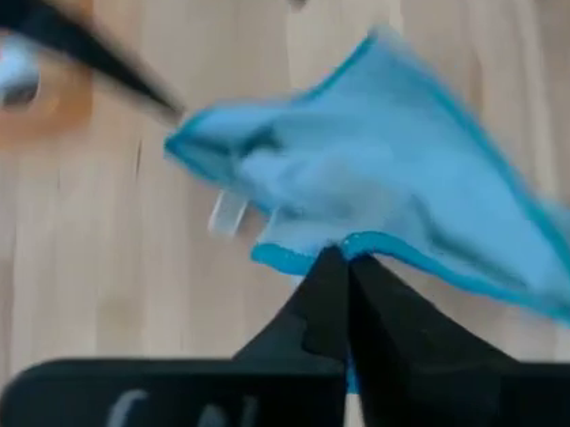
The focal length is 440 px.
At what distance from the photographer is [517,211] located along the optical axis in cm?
28.9

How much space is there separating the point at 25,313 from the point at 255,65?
0.32 meters

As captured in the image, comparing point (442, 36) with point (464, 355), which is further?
point (442, 36)

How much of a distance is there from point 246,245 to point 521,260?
20.2cm

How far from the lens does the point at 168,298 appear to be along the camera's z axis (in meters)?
0.38

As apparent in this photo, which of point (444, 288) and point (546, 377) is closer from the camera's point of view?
point (546, 377)

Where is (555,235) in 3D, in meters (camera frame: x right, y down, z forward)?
(0.179, 0.015, 0.283)

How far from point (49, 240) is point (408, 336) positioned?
435 mm

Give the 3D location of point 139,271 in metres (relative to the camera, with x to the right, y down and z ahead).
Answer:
(-0.127, 0.050, 0.392)

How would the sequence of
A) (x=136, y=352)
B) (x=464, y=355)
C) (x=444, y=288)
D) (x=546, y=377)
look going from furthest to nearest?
(x=136, y=352) > (x=444, y=288) > (x=464, y=355) > (x=546, y=377)

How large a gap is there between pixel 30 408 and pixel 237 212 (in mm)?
333

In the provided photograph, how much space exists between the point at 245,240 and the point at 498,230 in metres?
0.19

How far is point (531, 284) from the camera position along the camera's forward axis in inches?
11.06

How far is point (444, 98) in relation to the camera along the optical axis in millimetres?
317

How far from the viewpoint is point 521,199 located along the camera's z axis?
11.43 inches

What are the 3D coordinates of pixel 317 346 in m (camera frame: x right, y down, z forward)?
(0.005, 0.019, 0.063)

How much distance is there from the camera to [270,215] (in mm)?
348

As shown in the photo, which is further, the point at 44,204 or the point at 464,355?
the point at 44,204

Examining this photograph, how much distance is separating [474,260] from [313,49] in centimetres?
21.0

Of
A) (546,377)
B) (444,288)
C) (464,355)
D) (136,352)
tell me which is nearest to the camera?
(546,377)

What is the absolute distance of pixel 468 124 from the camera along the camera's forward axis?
308 millimetres

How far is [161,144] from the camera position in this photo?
400mm

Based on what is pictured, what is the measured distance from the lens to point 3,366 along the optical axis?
16.75 inches
